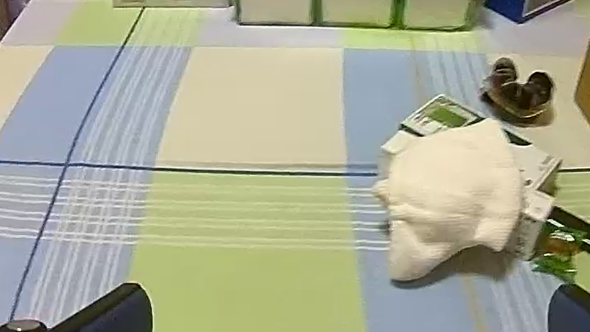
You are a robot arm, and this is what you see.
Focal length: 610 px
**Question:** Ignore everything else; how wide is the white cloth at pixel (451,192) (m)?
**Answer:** 0.088

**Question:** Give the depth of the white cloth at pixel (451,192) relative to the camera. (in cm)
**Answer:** 36.9

